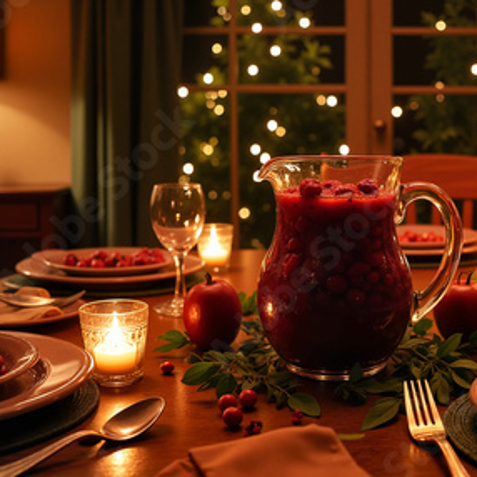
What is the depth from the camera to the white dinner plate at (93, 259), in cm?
143.4
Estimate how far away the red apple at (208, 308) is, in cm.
98.8
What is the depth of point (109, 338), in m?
0.880
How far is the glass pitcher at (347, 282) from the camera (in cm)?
84.8
